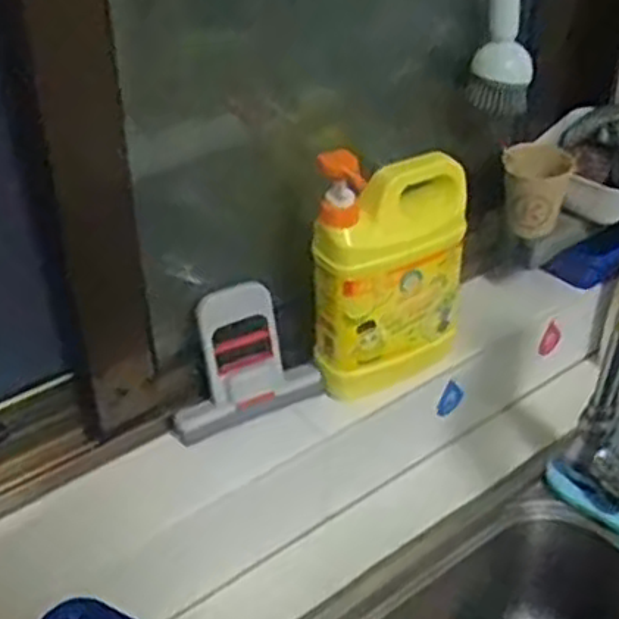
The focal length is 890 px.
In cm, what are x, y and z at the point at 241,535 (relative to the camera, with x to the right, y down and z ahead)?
(-6.4, 21.5, 87.0)

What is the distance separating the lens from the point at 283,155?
3.041ft

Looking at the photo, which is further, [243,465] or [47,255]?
[243,465]

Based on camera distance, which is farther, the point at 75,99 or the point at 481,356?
the point at 481,356

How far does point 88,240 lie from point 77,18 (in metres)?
0.188

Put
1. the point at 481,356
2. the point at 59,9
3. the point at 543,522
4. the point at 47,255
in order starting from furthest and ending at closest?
the point at 481,356 > the point at 543,522 > the point at 47,255 > the point at 59,9

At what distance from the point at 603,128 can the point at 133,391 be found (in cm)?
59.3

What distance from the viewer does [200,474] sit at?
843mm

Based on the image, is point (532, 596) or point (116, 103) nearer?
point (116, 103)

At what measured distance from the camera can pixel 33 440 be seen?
2.606 ft

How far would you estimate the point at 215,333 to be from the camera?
81.1cm

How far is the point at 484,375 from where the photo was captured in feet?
3.299

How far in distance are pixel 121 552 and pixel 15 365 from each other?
19.8 centimetres

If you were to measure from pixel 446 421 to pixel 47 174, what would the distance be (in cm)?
50.8

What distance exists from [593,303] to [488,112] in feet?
0.882

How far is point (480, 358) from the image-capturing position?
3.289ft

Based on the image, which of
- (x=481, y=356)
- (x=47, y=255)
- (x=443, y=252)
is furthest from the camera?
(x=481, y=356)

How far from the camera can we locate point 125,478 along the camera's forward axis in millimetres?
823

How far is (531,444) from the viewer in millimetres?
1009

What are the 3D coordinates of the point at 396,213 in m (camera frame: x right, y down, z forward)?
(0.077, -0.085, 0.787)

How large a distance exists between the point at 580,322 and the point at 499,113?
0.271m

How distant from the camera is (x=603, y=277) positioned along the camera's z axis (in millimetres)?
1050

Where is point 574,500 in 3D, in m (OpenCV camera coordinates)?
(0.268, 0.193, 0.901)
